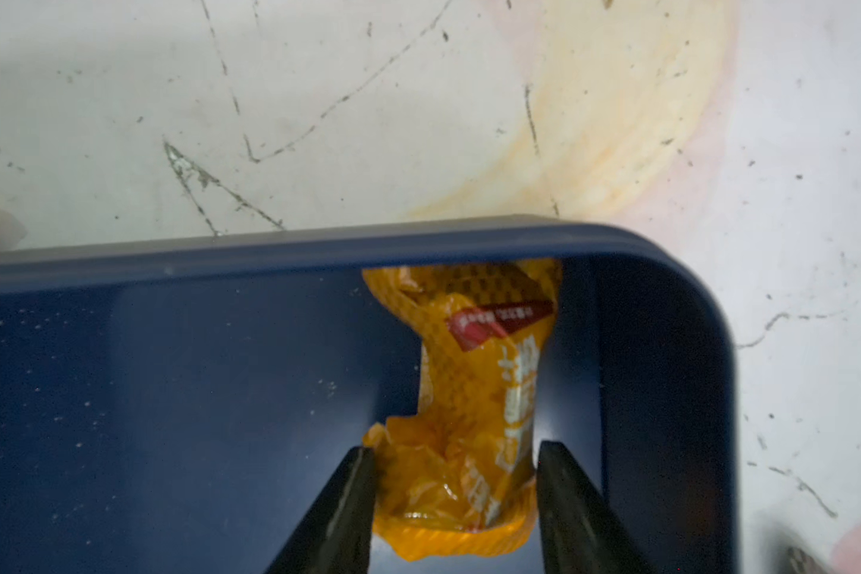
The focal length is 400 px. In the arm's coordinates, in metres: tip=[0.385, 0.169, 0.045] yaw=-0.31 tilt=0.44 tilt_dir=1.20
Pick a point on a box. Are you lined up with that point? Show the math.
Box: pixel (165, 384)
Going straight down, the gripper lands at: (453, 457)
Gap right in the picture ~ -0.083 m
Gap up in the picture ~ 0.010 m
Picture right, in the arm's axes = (cos(yaw), sin(yaw)) = (cos(-0.31), sin(-0.31)) = (0.952, -0.305)
Picture up, in the arm's axes = (-sin(yaw), cos(yaw)) = (0.305, 0.952)
Move = gap right * picture right + gap up * picture up = -0.083 * (0.952, -0.305) + 0.010 * (0.305, 0.952) = (-0.076, 0.035) m
New position = tip + move = (0.385, 0.169) + (-0.076, 0.035) = (0.309, 0.204) m
Distance to move = sqrt((-0.076)**2 + 0.035**2) = 0.084 m
Lined up (within 0.02 m)? 0.084 >= 0.02, so no
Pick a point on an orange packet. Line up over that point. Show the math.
Orange packet: pixel (468, 414)
Going straight down, the gripper lands at: (453, 457)
Gap right in the picture ~ 0.003 m
Gap up in the picture ~ 0.009 m
Picture right, in the arm's axes = (cos(yaw), sin(yaw)) = (cos(-0.31), sin(-0.31)) = (0.952, -0.305)
Picture up, in the arm's axes = (-sin(yaw), cos(yaw)) = (0.305, 0.952)
Move = gap right * picture right + gap up * picture up = 0.003 * (0.952, -0.305) + 0.009 * (0.305, 0.952) = (0.006, 0.008) m
New position = tip + move = (0.385, 0.169) + (0.006, 0.008) = (0.391, 0.177) m
Distance to move = sqrt(0.006**2 + 0.008**2) = 0.010 m
Lined up already (within 0.02 m)? 0.010 < 0.02, so yes
